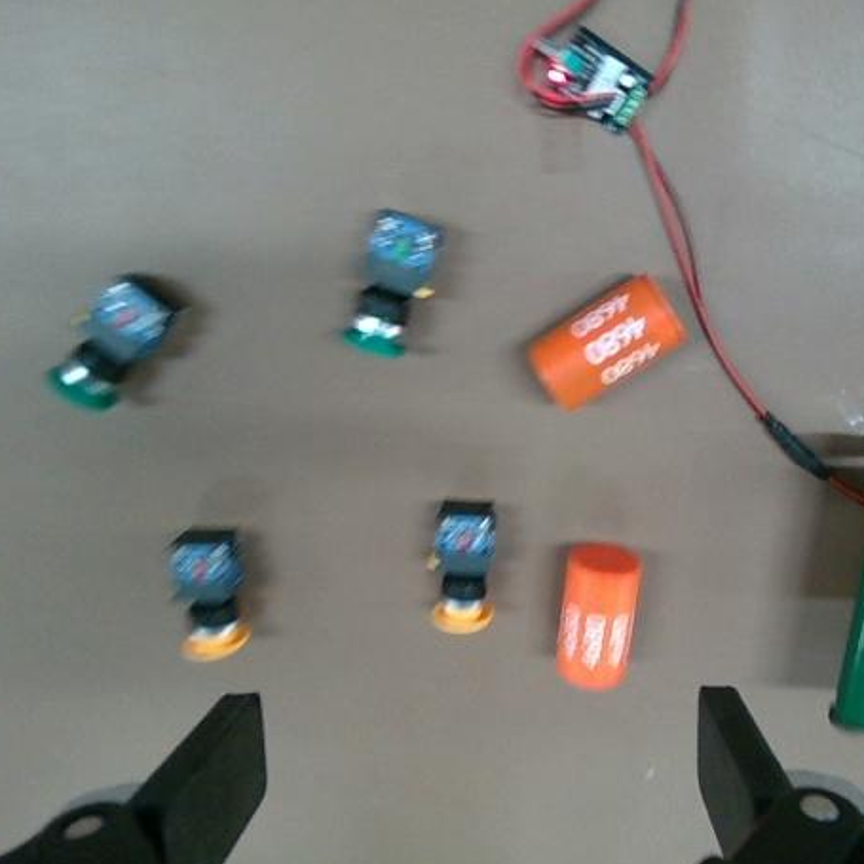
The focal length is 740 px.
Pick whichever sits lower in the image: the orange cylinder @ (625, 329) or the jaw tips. the jaw tips
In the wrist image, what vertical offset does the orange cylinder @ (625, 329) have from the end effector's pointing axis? up by 94 mm
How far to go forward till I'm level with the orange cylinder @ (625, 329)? roughly 244 mm
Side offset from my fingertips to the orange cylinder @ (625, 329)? right by 61 mm
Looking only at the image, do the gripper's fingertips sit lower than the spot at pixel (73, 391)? yes
